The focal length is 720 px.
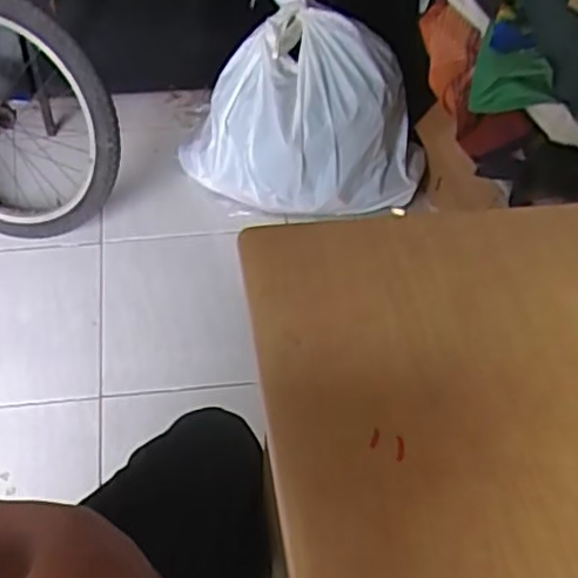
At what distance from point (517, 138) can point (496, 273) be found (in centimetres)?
77.5

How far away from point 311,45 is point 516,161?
44.2 centimetres

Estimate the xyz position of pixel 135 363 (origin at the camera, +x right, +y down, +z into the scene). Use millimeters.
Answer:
(-287, 140, 1326)

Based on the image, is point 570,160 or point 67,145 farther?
point 67,145

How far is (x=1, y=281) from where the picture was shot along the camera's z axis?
144.5cm

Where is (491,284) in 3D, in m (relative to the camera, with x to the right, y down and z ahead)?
(0.118, -0.002, 0.432)

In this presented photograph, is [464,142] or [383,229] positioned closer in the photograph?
[383,229]

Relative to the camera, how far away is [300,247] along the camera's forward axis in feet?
1.507

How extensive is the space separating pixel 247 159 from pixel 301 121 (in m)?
0.170

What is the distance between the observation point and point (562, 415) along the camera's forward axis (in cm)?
37.7

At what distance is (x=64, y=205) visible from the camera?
1451mm

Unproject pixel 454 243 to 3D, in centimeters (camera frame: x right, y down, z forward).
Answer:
(10.1, -2.7, 45.2)

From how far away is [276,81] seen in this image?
1379 millimetres

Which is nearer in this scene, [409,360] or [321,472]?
[321,472]

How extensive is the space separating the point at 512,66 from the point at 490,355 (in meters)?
0.820

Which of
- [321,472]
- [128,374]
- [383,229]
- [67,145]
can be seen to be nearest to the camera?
[321,472]

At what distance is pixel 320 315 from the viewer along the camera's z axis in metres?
0.416

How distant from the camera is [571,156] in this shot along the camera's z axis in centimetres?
110.9

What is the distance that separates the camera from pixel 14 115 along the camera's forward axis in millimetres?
1377

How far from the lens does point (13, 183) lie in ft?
4.879

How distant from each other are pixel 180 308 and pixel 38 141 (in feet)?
1.425

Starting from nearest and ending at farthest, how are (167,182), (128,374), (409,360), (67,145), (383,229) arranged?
(409,360), (383,229), (128,374), (67,145), (167,182)

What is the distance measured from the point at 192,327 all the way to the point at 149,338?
0.278ft
